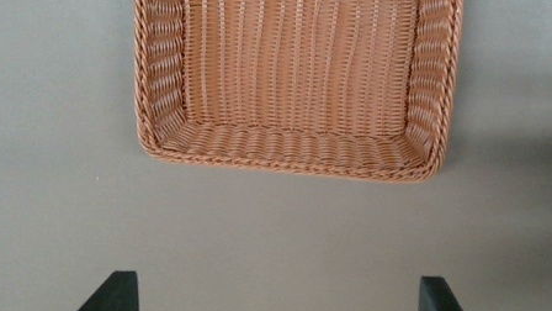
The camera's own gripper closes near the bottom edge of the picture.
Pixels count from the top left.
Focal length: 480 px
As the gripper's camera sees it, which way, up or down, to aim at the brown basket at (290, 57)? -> I'd say up.
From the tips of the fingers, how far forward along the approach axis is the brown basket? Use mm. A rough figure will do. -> About 417 mm along the axis.
